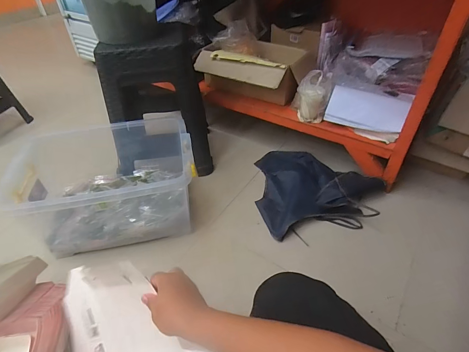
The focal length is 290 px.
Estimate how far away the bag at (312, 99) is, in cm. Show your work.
Edge pixels: (321, 70), (303, 122)
Actual size ≈ 20.7 cm
Size in pixels = √((321 − 303)² + (122 − 70)²) = 55 px
Distance from the camera = focal length × actual size ÷ size in pixels = 290 × 20.7 ÷ 55 = 109.1 cm
